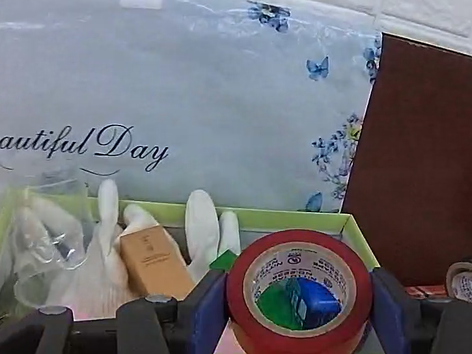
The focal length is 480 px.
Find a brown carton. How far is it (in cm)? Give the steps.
Location: (152, 259)
Opposite edges: (128, 274), (182, 258)
Span in the image = √((182 − 128)² + (274 − 258)²) = 56 px
True span ≈ 3.7 cm
Depth = focal length × true span / span in the image = 480 × 3.7 / 56 = 31.7 cm
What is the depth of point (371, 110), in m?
0.393
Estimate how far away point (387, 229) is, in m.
0.451
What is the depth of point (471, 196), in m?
0.465
